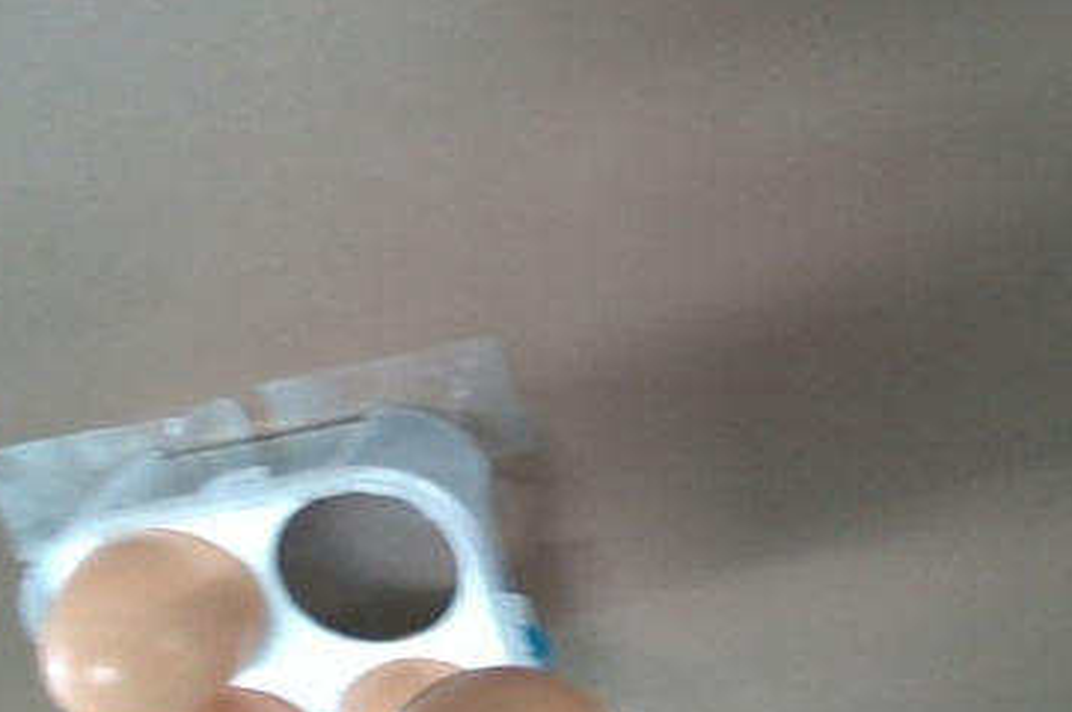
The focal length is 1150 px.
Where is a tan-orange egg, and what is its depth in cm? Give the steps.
Pixel: (161, 615)
Edge pixels: (81, 565), (211, 695)
Size in the image = √((211 − 81)² + (695 − 565)²) = 184 px
True size ≈ 3.7 cm
Depth = focal length × true size ÷ size in the image = 1150 × 3.7 ÷ 184 = 23.1 cm
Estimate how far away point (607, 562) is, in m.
0.278
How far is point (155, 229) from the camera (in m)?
0.246
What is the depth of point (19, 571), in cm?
28.4
